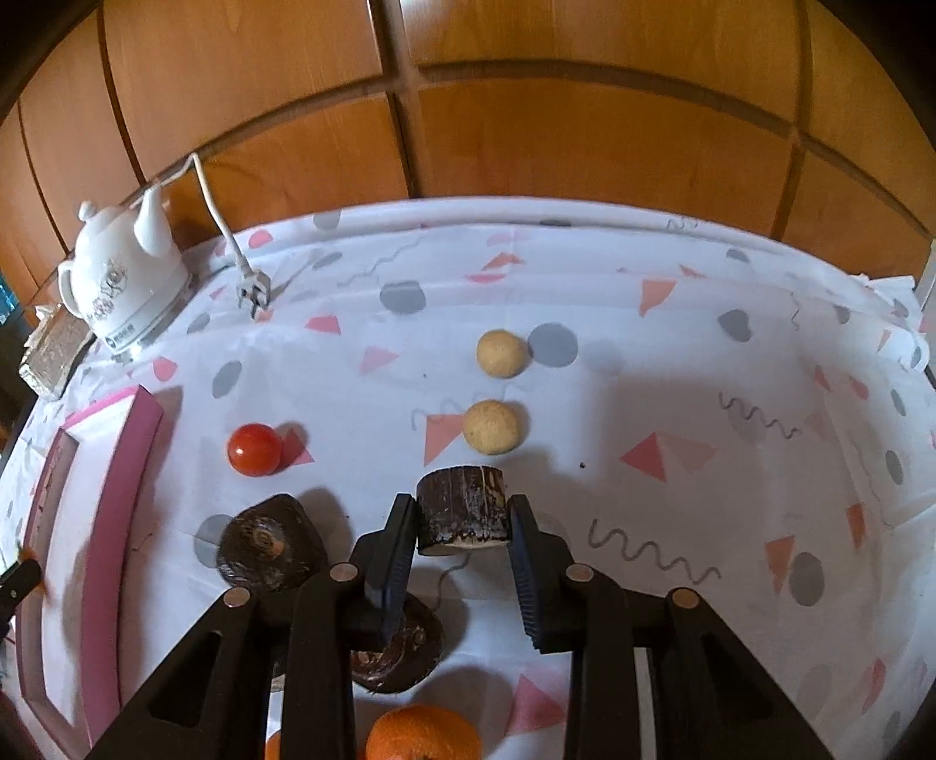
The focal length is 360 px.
**Question:** Tap the tan round fruit seen at <502, 352> on its right side, camera view. Does the tan round fruit seen at <502, 352> end up farther or closer, relative to the red tomato seen at <255, 447>?
**Answer:** closer

**Question:** Cropping steadily from the left border, which object starts losing pixels first: the tan round fruit seen at <502, 352> or the red tomato seen at <255, 447>?
**Answer:** the red tomato

**Question:** Is the left half of the image free of the part of the patterned cloth seen at <726, 404>?
**Answer:** yes

